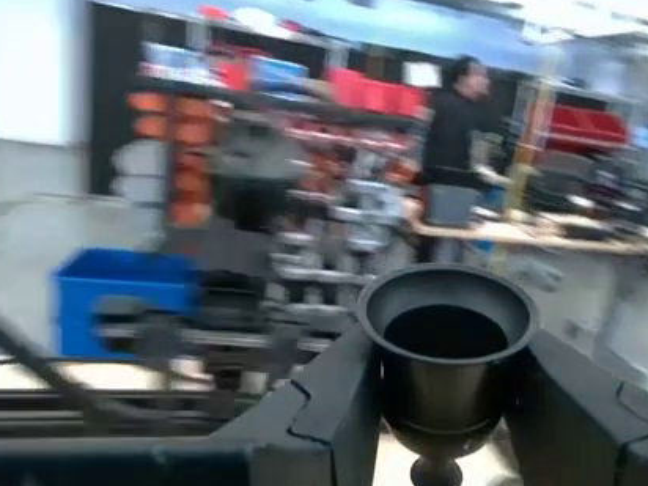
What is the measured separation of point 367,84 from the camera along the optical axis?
2.17m

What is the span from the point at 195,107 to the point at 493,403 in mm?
2572

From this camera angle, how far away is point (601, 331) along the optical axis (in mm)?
2877

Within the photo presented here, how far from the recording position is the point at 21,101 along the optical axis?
4.89 m

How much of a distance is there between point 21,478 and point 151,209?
2784 mm

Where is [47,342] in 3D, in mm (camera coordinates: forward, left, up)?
(2314, 1164, -424)

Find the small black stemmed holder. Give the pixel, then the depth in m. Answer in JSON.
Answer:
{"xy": [447, 334], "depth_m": 0.103}

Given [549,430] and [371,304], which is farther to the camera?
[371,304]

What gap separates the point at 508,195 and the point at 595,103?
2.55 metres

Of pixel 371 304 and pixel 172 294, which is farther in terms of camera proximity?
pixel 172 294

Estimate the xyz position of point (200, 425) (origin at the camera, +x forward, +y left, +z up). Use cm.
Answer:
(65.0, 15.0, -22.6)

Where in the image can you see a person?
[456, 107]

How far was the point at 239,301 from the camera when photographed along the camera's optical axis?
38.6 cm

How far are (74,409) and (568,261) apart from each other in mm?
4838

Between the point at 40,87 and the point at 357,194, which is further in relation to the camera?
the point at 40,87

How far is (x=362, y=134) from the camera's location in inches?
86.98

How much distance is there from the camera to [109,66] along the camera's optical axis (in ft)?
13.27

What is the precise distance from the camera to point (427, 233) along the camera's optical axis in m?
2.19

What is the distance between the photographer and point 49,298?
8.806 ft
